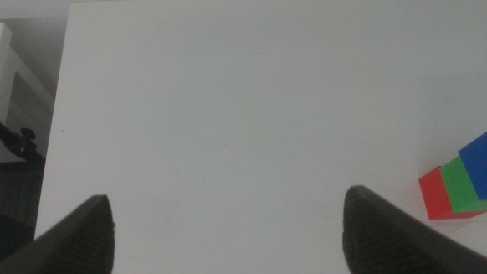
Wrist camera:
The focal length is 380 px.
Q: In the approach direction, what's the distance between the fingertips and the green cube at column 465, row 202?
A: approx. 21.1 centimeters
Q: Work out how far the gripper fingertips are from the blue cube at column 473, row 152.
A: approx. 33.3 centimeters
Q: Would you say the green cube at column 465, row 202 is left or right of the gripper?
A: right
